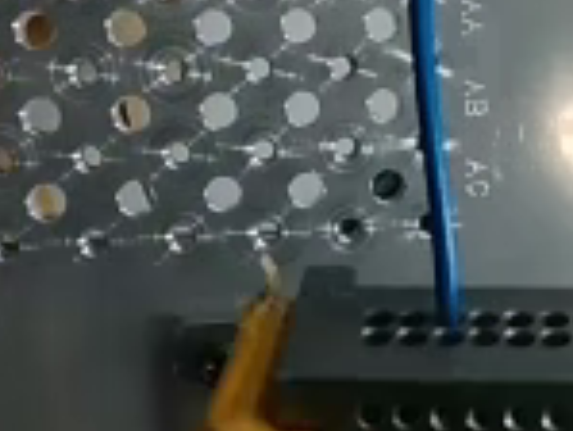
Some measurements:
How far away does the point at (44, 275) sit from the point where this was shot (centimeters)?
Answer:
28.6 cm
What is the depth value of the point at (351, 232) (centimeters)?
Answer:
28.7 cm
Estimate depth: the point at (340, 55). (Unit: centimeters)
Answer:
28.2 cm
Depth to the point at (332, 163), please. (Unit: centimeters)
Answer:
28.4 cm
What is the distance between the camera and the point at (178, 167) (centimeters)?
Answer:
28.4 cm
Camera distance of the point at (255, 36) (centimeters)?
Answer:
28.0 cm
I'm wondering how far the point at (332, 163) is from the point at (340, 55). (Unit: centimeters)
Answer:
2.6 cm
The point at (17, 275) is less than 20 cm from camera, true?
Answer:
No
